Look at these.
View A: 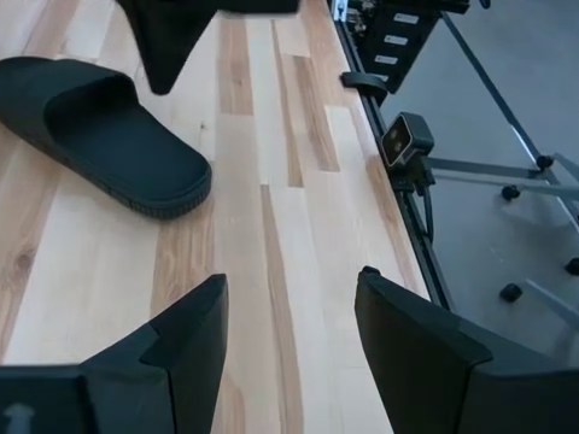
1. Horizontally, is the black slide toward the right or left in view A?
left
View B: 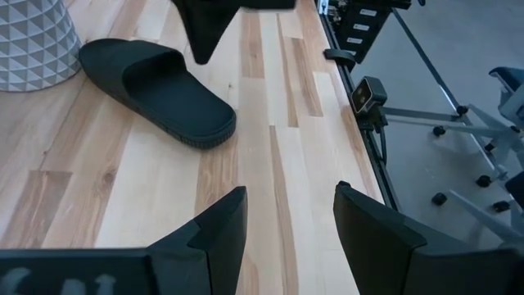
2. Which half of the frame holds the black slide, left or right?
left
